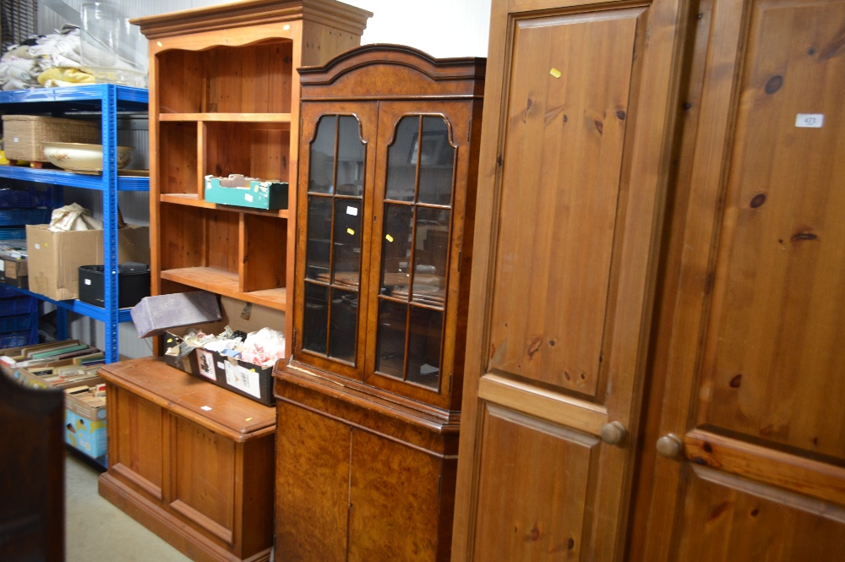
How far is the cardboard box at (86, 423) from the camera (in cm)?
293.2
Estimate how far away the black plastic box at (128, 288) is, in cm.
304.7
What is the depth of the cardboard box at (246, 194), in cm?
236.7
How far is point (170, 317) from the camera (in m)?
2.74
